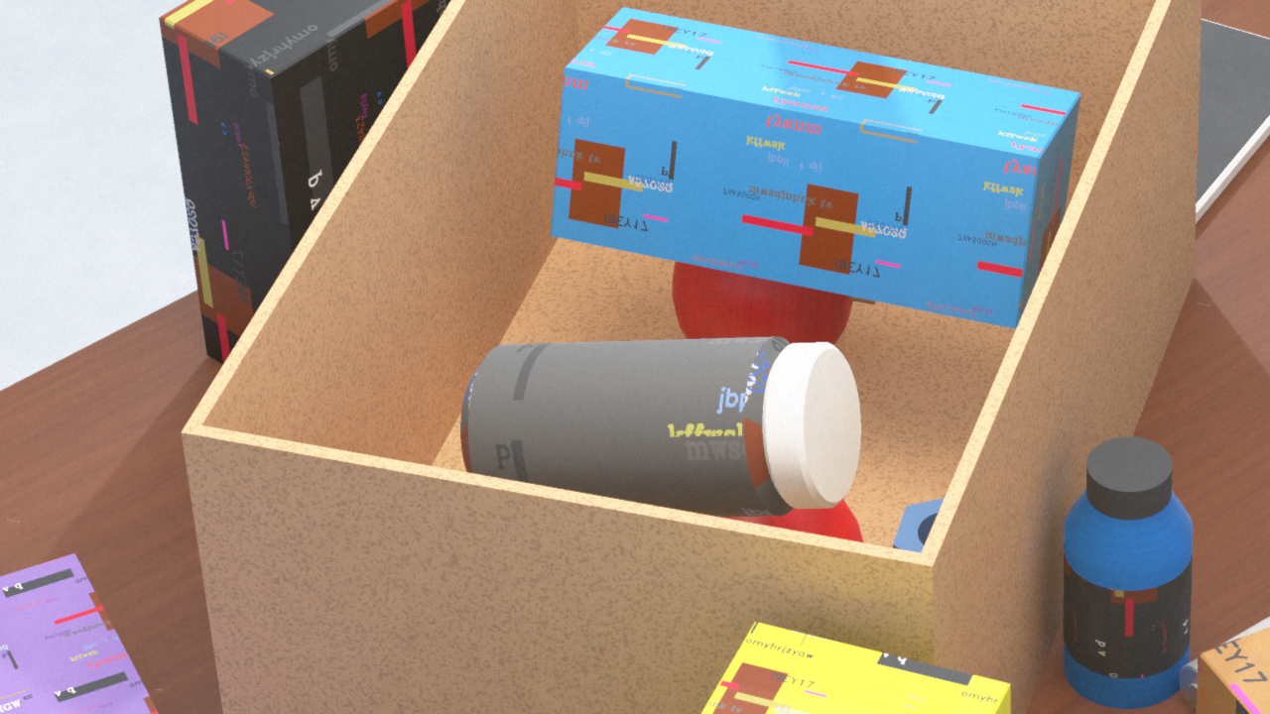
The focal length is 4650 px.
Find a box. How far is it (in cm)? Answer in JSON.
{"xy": [813, 165], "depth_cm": 169.6}
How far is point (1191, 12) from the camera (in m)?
1.761
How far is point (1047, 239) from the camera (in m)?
1.723
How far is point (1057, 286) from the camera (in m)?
1.599
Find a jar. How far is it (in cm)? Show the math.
Location: (670, 422)
Opposite edges: (460, 426), (860, 426)
Apparent size = 860 − 460 = 400 px
Actual size ≈ 13.9 cm
Depth = focal length × actual size / apparent size = 4650 × 13.9 / 400 = 161.6 cm
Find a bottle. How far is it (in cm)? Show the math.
Location: (1127, 578)
Opposite edges: (1064, 572), (1191, 572)
Apparent size = 1191 − 1064 = 127 px
Actual size ≈ 4.5 cm
Depth = focal length × actual size / apparent size = 4650 × 4.5 / 127 = 164.8 cm
